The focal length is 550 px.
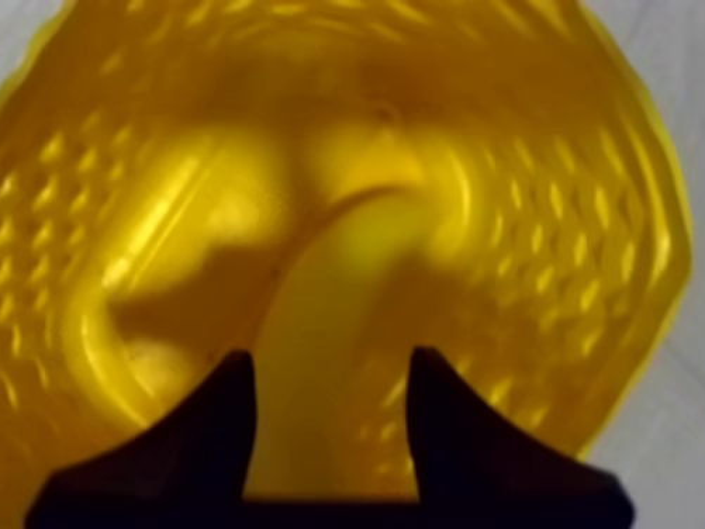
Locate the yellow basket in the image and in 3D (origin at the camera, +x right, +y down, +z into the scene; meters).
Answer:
[542,211], at (0.068, -0.019, 0.188)

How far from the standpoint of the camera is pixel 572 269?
0.594 ft

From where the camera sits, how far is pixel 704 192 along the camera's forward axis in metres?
0.263

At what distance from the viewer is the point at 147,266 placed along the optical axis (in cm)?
19.0

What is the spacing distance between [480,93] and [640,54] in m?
0.131

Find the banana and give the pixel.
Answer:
[337,282]

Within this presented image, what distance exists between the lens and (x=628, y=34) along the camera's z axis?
237mm

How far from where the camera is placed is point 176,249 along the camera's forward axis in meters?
0.194

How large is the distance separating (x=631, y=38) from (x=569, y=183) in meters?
0.128

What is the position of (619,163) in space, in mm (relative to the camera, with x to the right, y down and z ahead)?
(84, -32, 156)

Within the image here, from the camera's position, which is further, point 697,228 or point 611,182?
point 697,228

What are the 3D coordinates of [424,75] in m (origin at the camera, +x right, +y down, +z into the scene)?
(0.026, -0.068, 0.186)

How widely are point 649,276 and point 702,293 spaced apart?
16.1 centimetres

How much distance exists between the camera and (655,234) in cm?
15.4

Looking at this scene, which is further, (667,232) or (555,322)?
(555,322)

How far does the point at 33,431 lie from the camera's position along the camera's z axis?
5.87 inches

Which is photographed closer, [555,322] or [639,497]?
[555,322]

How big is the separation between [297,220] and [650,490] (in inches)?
11.05

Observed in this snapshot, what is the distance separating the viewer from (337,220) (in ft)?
0.687
